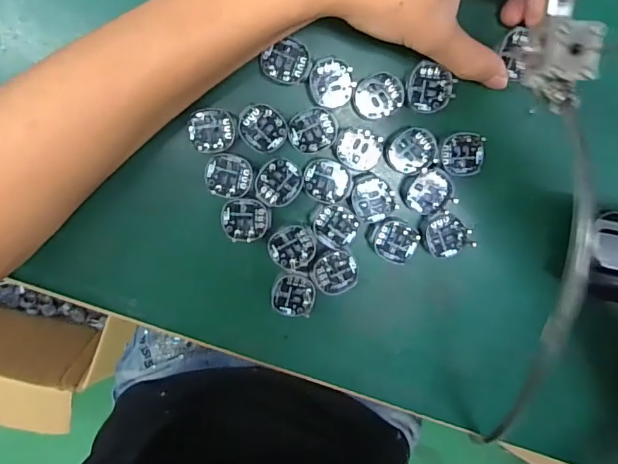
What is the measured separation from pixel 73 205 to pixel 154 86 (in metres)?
0.084

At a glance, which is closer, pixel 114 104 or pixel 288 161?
pixel 114 104

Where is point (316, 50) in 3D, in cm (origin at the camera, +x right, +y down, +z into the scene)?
(0.4, -10.1, 26.6)

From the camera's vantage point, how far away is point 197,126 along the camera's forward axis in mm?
269

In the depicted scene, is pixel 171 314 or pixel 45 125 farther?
pixel 171 314

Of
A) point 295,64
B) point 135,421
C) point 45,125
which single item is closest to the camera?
point 45,125

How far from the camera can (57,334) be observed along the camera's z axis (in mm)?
1011

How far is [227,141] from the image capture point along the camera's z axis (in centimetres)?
27.3

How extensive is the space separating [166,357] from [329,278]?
0.290 meters

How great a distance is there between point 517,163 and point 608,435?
0.618ft

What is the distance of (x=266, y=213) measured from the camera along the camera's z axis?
0.285m

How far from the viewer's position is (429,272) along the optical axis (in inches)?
12.35

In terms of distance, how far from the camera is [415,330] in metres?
0.317

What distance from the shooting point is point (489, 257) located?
318 millimetres

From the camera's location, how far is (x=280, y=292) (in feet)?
0.963

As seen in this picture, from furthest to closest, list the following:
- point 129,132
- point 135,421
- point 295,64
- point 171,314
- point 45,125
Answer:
1. point 135,421
2. point 171,314
3. point 295,64
4. point 129,132
5. point 45,125

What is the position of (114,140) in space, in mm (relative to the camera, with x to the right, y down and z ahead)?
(-92, -43, 229)

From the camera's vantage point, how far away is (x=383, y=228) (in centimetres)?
29.0

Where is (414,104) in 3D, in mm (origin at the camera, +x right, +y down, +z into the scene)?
(61, -74, 279)

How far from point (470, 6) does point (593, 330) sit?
223 millimetres

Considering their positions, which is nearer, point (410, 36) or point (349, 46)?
point (410, 36)

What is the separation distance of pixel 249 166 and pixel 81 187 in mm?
89

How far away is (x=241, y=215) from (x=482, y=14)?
7.21 inches
